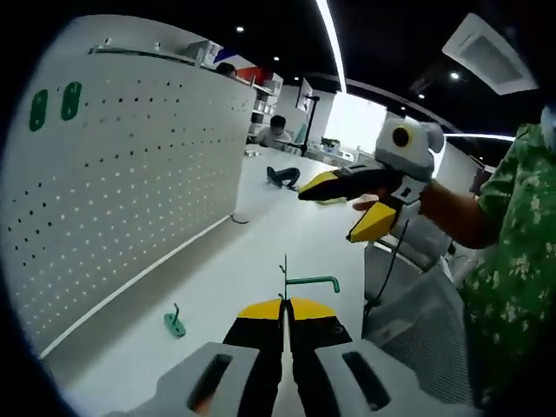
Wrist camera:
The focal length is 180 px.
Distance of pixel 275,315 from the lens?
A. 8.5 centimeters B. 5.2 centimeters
A. 8.5 centimeters
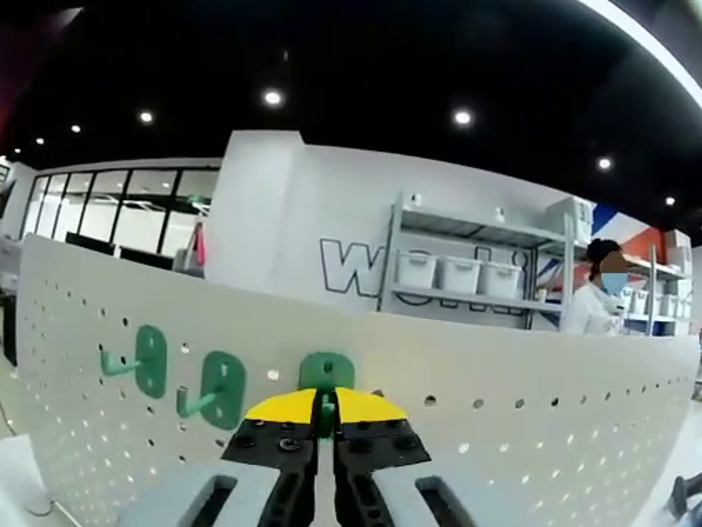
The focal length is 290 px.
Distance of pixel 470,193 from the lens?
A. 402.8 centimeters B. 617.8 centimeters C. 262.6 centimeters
C. 262.6 centimeters
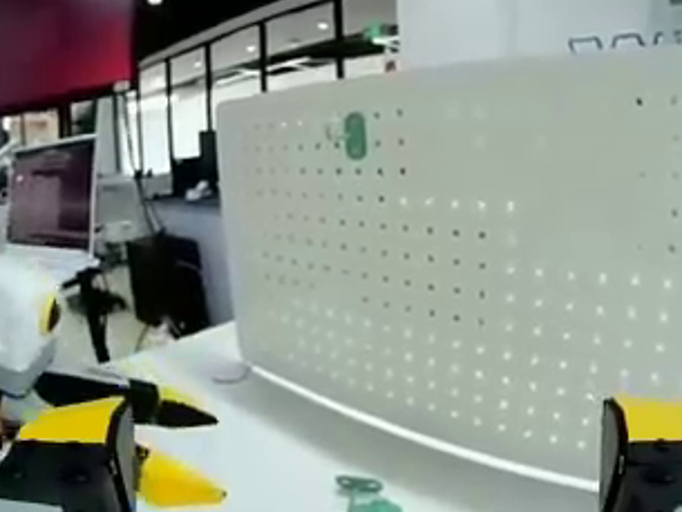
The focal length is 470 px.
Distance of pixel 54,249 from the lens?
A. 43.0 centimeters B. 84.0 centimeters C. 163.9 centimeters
B. 84.0 centimeters
